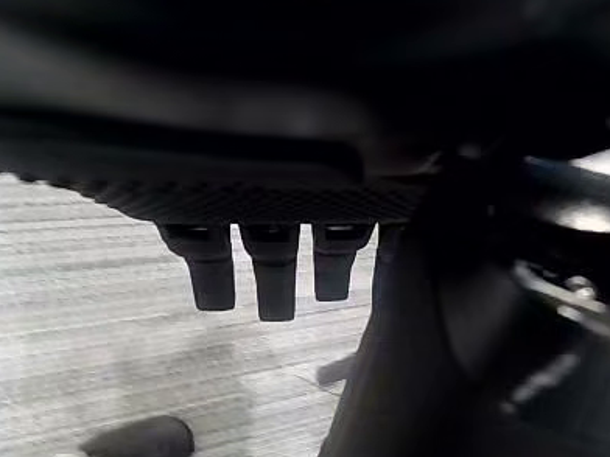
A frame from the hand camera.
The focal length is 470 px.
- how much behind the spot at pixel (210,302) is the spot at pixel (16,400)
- About 32.1 centimetres.
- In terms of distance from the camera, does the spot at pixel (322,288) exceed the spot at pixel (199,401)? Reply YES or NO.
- NO
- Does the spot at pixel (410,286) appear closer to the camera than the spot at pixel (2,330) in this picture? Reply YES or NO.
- YES
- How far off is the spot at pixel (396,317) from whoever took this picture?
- Around 6.1 centimetres.
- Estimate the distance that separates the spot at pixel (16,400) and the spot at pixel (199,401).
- It comes to 18.5 centimetres.
